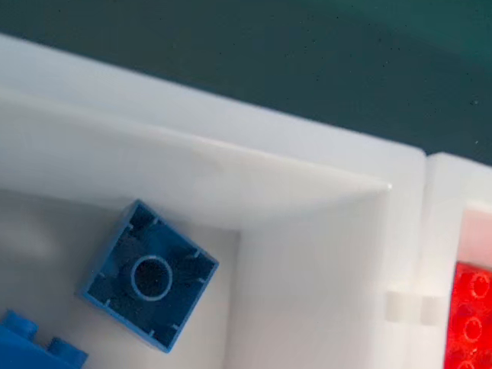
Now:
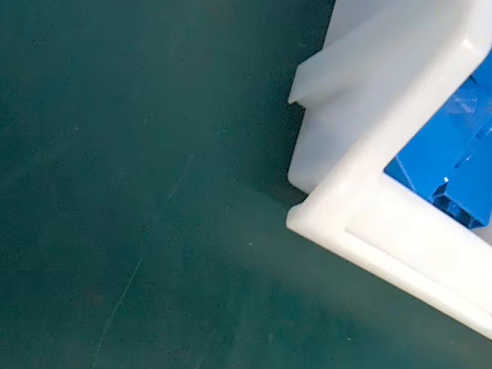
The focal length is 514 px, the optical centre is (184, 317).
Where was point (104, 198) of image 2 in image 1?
out of view
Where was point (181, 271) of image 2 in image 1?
out of view
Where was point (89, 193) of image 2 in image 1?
out of view
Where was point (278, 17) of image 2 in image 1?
out of view
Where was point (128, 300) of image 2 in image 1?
out of view
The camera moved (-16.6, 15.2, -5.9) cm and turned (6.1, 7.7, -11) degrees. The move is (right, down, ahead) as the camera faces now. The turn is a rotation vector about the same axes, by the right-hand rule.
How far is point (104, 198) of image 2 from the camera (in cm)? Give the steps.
Match in image 1: out of view, so can't triangulate
Estimated depth ≈ 16.7 cm
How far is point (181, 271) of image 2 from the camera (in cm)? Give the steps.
Match in image 1: out of view, so can't triangulate
Estimated depth ≈ 18.1 cm
